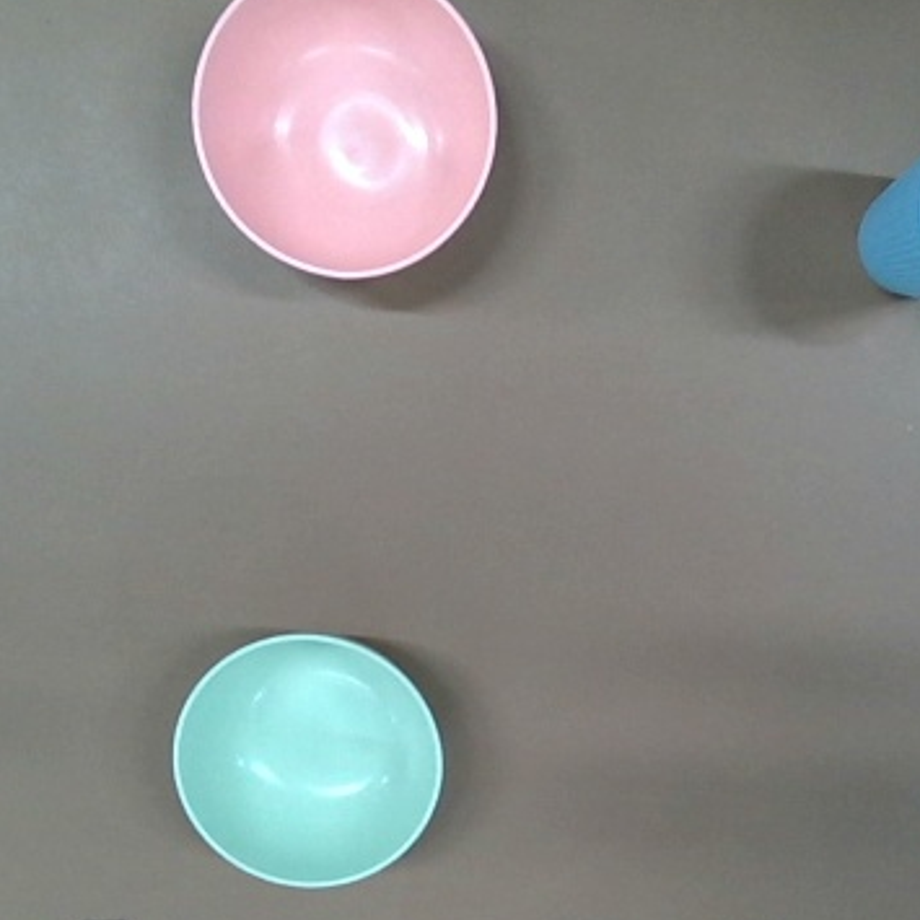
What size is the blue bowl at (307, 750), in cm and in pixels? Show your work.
True size ≈ 13.7 cm
Edge pixels: (174, 761), (441, 761)
Size in pixels = 441 - 174 = 267 px
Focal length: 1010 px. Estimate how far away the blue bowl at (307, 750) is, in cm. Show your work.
Distance = focal length * true size / size in pixels = 1010 * 13.7 / 267 = 51.8 cm
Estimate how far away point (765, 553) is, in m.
0.54
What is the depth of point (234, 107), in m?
0.46
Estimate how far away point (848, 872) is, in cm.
56.9
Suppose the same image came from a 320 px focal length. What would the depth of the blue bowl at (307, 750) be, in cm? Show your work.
Distance = focal length * true size / size in pixels = 320 * 13.7 / 267 = 16.4 cm
